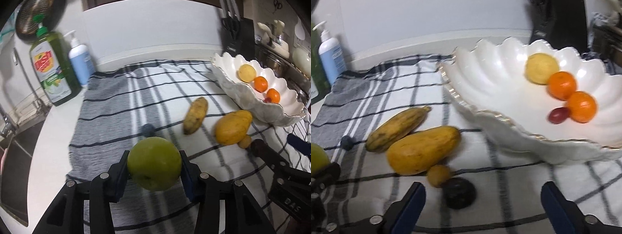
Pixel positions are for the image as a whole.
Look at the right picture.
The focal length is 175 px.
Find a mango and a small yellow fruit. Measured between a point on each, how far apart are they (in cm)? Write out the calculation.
Mango: at (423, 153), depth ≈ 14.5 cm
Small yellow fruit: at (438, 175), depth ≈ 15.0 cm
Gap in the image plane ≈ 2.3 cm
Depth gap = 15.0 - 14.5 = 0.5 cm
Straight-line distance = sqrt(gap in the image plane^2 + depth gap^2) = sqrt(2.3^2 + 0.5^2) = 2.4 cm
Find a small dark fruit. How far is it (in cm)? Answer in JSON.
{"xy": [460, 192], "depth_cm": 13.6}
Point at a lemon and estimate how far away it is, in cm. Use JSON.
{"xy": [542, 67], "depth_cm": 25.6}
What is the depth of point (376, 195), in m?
0.15
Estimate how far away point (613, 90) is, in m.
0.22
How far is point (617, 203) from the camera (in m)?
0.14
